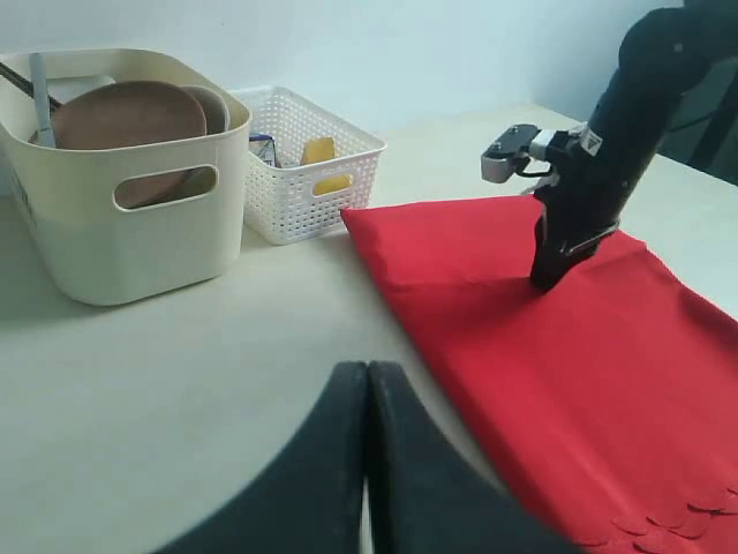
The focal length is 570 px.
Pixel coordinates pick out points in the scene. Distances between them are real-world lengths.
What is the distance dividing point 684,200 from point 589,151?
0.417 meters

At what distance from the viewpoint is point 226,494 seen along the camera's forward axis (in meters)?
0.337

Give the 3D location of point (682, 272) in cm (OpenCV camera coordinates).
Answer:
(33.1, 2.2, 60.3)

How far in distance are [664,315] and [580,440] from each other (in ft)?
0.651

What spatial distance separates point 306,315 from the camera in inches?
18.91

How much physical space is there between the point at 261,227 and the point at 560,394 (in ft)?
1.052

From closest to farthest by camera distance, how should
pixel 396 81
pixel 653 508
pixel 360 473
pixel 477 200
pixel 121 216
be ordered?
pixel 360 473
pixel 653 508
pixel 121 216
pixel 477 200
pixel 396 81

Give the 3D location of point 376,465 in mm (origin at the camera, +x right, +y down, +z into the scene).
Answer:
(2, 36, 95)

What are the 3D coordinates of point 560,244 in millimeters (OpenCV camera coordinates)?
(163, -6, 479)

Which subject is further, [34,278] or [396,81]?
[396,81]

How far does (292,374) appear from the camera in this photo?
1.383 ft

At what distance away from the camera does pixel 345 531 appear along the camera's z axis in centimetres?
6.2

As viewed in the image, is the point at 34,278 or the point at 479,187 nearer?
the point at 34,278

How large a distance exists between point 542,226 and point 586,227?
42 millimetres

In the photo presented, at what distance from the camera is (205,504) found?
33.0cm

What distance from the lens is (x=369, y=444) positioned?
0.328 ft

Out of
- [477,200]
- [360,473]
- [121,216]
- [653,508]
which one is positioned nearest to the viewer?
[360,473]

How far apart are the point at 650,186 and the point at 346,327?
1.759ft

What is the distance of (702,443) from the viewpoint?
40.3 centimetres

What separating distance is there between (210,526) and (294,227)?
507mm

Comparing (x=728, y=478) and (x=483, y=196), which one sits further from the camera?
(x=483, y=196)

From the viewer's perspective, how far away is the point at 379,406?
3.75 inches

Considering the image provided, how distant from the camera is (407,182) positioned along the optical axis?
71.5 centimetres
